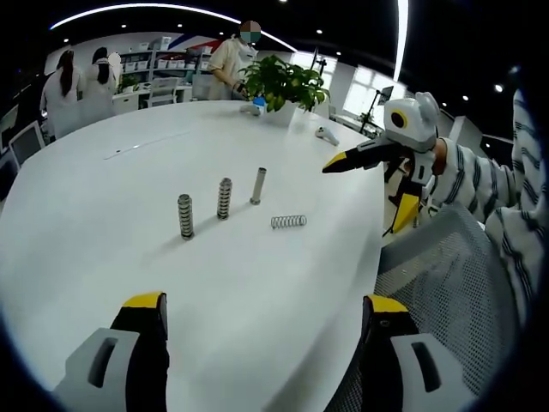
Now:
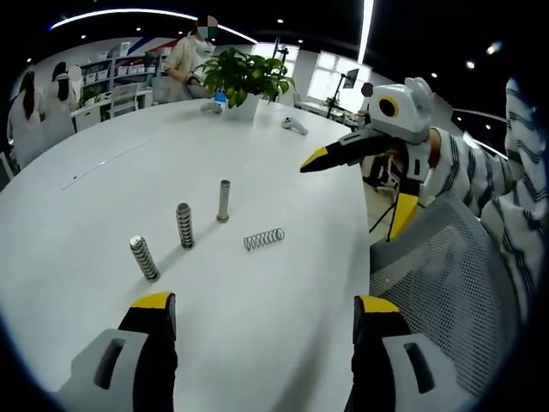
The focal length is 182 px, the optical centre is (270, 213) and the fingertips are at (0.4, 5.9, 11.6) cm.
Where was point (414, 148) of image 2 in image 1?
[420, 156]
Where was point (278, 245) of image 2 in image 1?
[300, 230]
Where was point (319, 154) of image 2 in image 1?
[339, 157]
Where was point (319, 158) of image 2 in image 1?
[339, 161]
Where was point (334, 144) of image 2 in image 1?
[353, 150]
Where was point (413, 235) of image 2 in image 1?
[421, 239]
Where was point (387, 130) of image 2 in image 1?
[398, 140]
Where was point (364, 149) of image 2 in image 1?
[378, 156]
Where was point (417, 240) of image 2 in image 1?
[424, 244]
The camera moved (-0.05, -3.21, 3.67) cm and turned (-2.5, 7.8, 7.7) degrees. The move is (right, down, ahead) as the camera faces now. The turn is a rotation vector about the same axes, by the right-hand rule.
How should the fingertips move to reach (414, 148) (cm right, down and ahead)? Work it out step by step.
In image 1: (420, 156)
Lens distortion: too large to triangulate
Depth ≈ 15.3 cm
Right of the camera ≈ 17.0 cm
Down from the camera ≈ -7.6 cm
From the fingertips = (right, down, depth) - fingertips = (17.0, -7.6, 15.3) - (0.4, 5.9, 11.6) = (16.6, -13.5, 3.7) cm
Between the fingers? no
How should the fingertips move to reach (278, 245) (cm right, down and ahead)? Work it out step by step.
In image 1: (300, 230)
Lens distortion: small
With the camera's turn undone = (300, 230) rotated by (2.5, -7.8, -7.7) degrees = (276, 219)
Parallax in y = 219 - 245 = -26 px
Pixels from centre = 219 - 213 = 6 px
Depth = (focal length * move down - pixels from centre * move ahead) / parallax = (182 * (-3.21) - 6 * 3.67) / (-26) = (-584.22 - 22.02) / (-26) = -606.24 / (-26) = 23.3 cm
Right of the camera = (x - centre x) * depth / focal length = (278 - 270) * 23.3 / 182 = 1.0 cm
Down from the camera = (y - centre y) * depth / focal length = (245 - 213) * 23.3 / 182 = 4.1 cm
From the fingertips = (right, down, depth) - fingertips = (1.0, 4.1, 23.3) - (0.4, 5.9, 11.6) = (0.6, -1.8, 11.7) cm
Between the fingers? no
